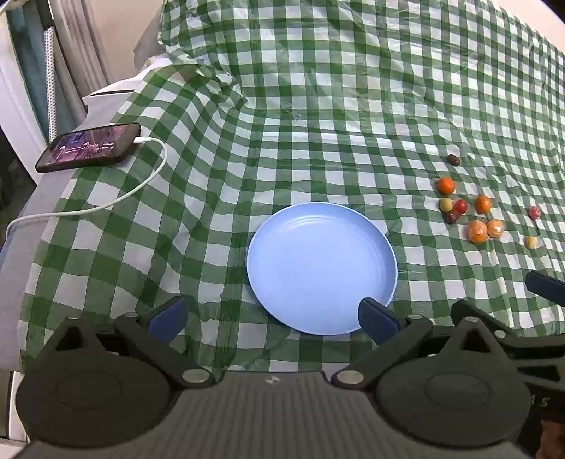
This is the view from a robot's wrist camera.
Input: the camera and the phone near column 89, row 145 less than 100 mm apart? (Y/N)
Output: N.
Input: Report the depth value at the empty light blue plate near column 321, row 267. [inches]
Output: 13.7 in.
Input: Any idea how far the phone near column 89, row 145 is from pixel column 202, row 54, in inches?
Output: 15.4 in.
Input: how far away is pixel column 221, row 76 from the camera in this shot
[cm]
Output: 46.4 cm.
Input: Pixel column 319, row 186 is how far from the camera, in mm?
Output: 445 mm.
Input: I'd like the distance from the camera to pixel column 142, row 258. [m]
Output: 0.246 m.
